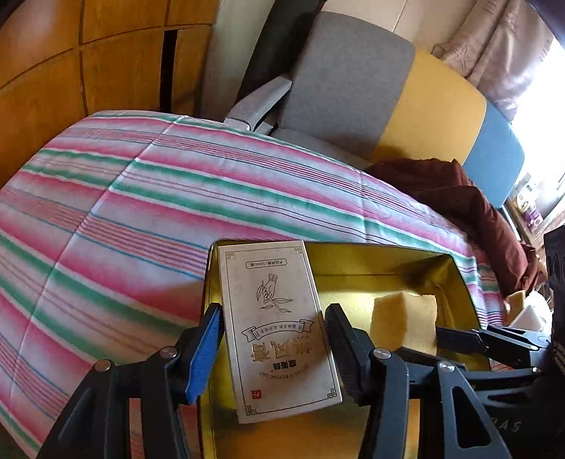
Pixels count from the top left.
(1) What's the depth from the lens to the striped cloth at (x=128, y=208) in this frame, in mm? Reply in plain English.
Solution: The striped cloth at (x=128, y=208) lies at roughly 206 millimeters from the camera.
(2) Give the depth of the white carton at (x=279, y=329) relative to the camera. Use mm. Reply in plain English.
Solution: The camera is separated from the white carton at (x=279, y=329) by 103 millimeters.
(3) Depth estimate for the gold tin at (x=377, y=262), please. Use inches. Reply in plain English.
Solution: The estimated depth of the gold tin at (x=377, y=262) from the camera is 8.6 inches.
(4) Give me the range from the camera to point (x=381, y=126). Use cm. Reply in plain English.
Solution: The camera sees point (x=381, y=126) at a depth of 76.1 centimeters.
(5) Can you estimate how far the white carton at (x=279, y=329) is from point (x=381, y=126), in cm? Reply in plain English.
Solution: Straight-line distance, point (x=381, y=126) to the white carton at (x=279, y=329): 88.6 centimeters.
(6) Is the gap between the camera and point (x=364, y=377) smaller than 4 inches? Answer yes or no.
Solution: yes
